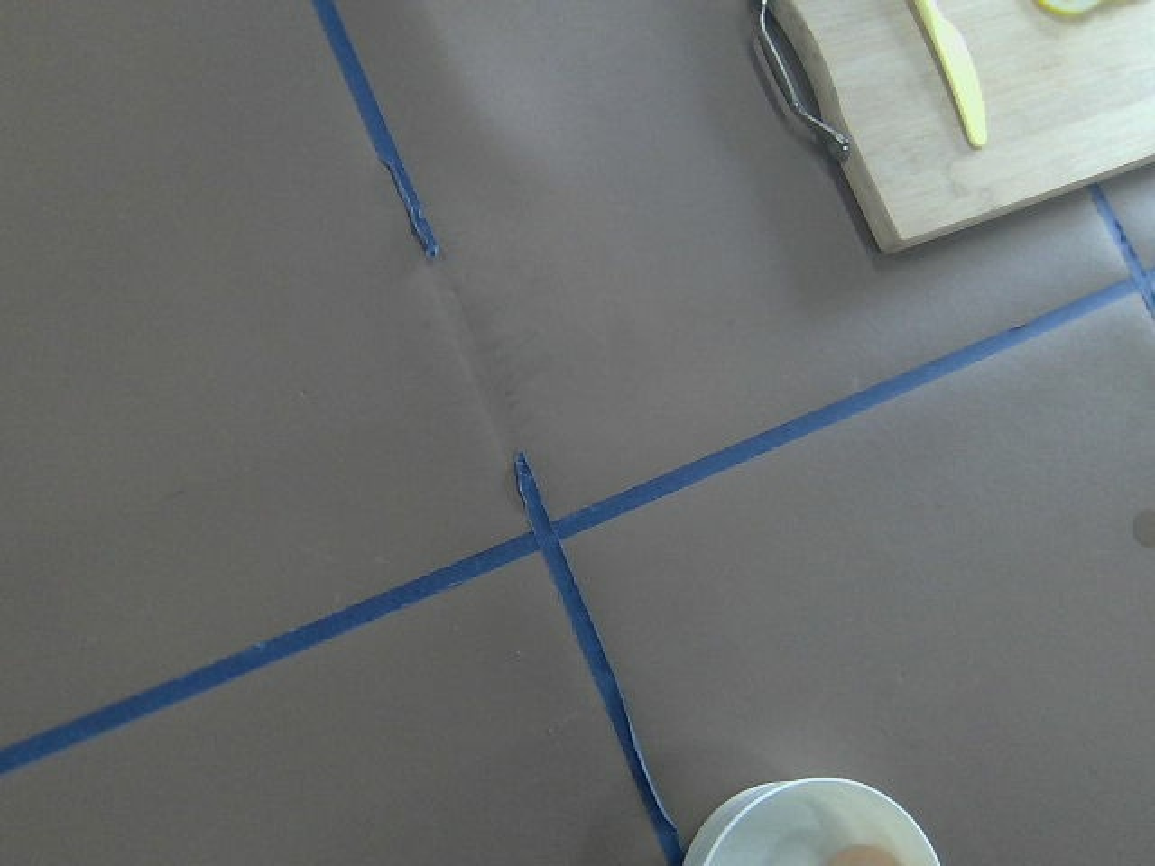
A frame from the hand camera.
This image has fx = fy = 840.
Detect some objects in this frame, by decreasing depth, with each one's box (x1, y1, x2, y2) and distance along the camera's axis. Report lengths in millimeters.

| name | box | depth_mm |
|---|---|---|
| wooden cutting board | [771, 0, 1155, 251] | 505 |
| yellow plastic knife | [913, 0, 987, 148] | 489 |
| white cup | [684, 778, 940, 866] | 399 |

